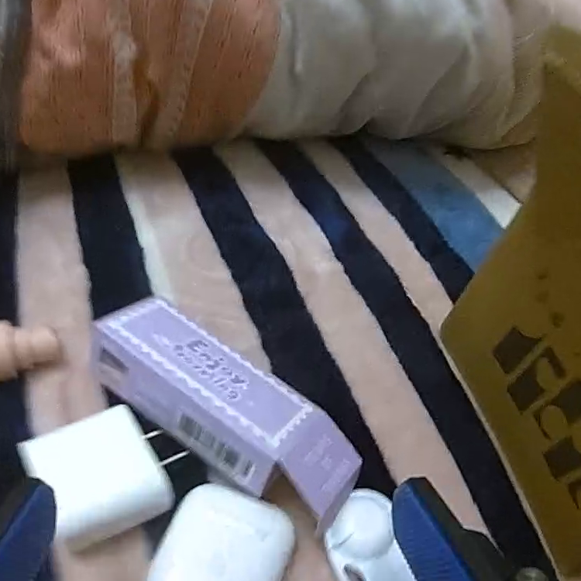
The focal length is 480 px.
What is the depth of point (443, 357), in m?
0.234
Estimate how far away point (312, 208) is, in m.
0.293
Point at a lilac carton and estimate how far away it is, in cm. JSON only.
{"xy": [218, 412], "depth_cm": 15.6}
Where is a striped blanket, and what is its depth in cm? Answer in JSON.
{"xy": [149, 232], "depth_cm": 25.9}
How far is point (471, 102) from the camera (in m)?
0.272
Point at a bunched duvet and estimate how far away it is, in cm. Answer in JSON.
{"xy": [71, 22], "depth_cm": 19.1}
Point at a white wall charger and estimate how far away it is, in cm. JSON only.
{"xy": [103, 475], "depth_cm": 15.4}
